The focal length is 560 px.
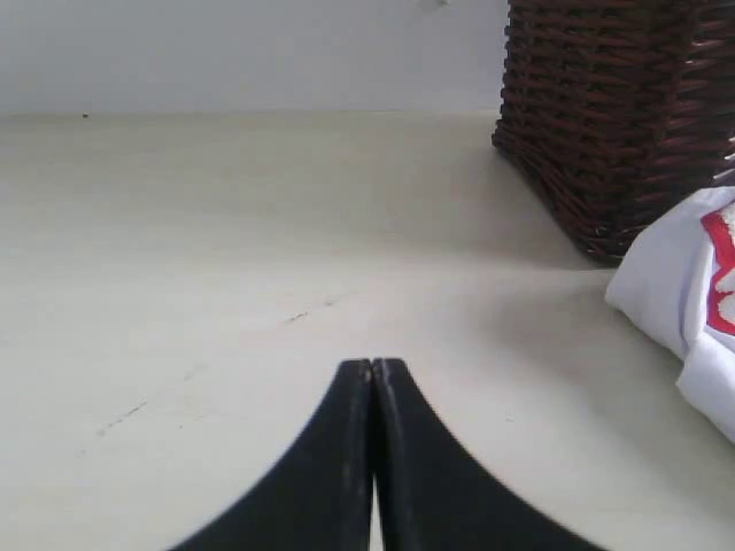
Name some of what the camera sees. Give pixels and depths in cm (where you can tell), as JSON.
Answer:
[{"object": "shirt", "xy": [690, 297]}, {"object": "basket", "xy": [620, 103], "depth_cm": 39.1}]

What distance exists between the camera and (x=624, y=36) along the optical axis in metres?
0.375

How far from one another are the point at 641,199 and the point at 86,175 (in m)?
0.468

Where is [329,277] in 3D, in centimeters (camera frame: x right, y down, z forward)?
(-2.6, 2.0, 41.0)

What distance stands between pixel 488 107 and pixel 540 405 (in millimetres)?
459

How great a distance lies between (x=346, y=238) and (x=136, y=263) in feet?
0.517

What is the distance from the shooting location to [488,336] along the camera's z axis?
0.363m

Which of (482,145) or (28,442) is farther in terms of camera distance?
(482,145)

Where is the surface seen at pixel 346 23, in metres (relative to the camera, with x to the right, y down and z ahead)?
(-0.021, -0.247, 0.620)

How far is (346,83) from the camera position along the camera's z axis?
2.155ft

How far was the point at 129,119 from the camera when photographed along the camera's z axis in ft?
2.065

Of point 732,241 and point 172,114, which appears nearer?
point 732,241

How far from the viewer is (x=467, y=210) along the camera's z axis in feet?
1.614

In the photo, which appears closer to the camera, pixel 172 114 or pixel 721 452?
pixel 721 452

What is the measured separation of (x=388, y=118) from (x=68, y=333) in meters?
0.420

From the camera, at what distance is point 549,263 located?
430 millimetres

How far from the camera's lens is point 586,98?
16.50 inches

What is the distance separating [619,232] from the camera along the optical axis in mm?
420
